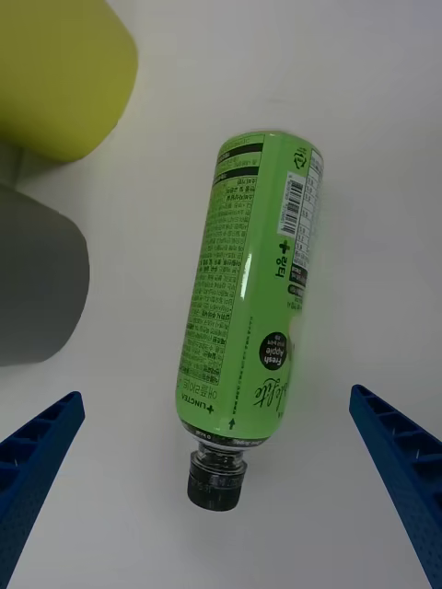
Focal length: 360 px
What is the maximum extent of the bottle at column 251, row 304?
About 20.4 cm.
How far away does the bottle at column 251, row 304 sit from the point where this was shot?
18.1 cm from the camera.
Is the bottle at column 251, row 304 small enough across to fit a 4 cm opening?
no
